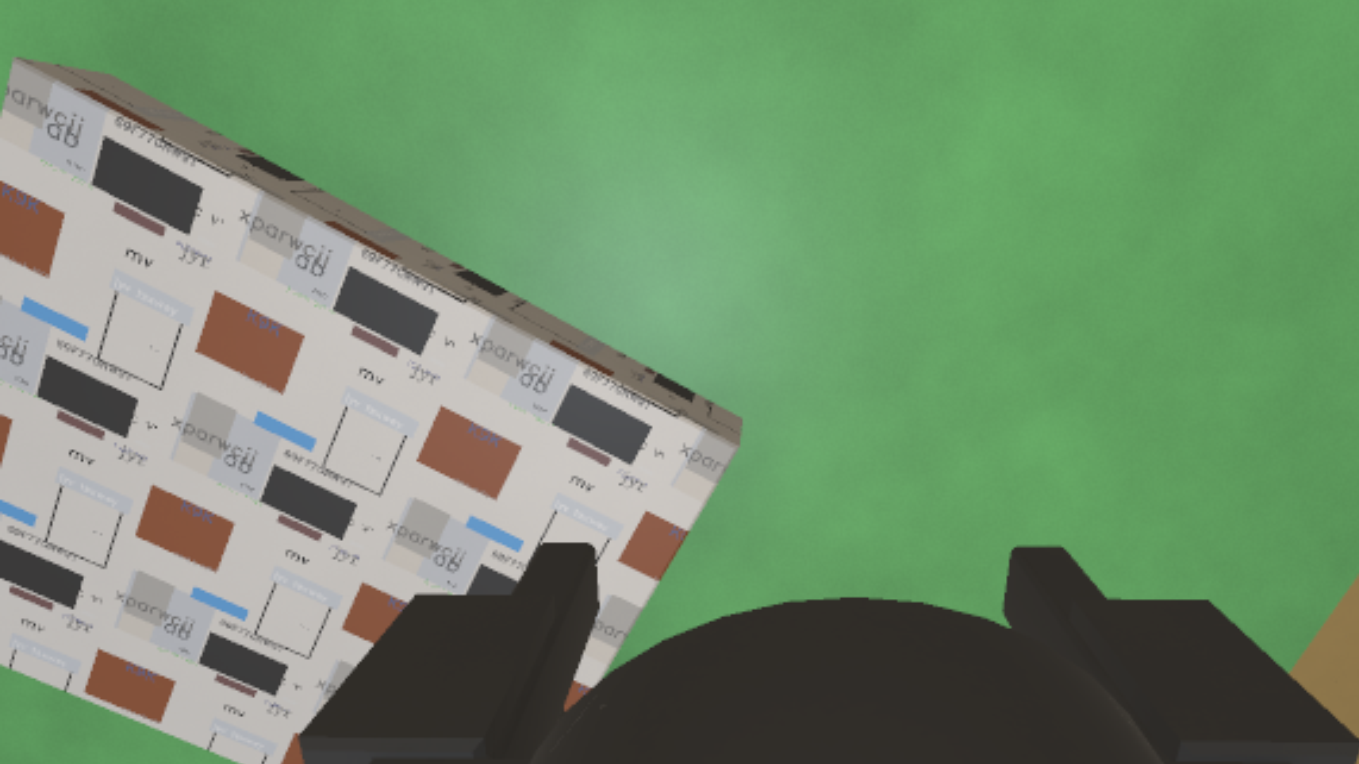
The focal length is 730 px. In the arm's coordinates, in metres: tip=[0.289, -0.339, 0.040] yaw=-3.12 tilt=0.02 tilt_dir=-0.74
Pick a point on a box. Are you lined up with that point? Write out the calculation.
Box: pixel (284, 429)
Going straight down, the gripper lands at: (789, 444)
Error right in the picture ~ -0.125 m
Error up in the picture ~ 0.011 m
Picture right, in the arm's axes = (cos(yaw), sin(yaw)) = (cos(-3.12), sin(-3.12)) = (-1.000, -0.022)
Picture up, in the arm's axes = (-sin(yaw), cos(yaw)) = (0.022, -1.000)
Move = error right * picture right + error up * picture up = -0.125 * (-1.000, -0.022) + 0.011 * (0.022, -1.000) = (0.125, -0.008) m
Goal = tip + move = (0.289, -0.339) + (0.125, -0.008) = (0.414, -0.347) m
Length of the move = sqrt(0.125**2 + (-0.008)**2) = 0.125 m
Lined up (within 0.02 m)? 0.125 >= 0.02, so no
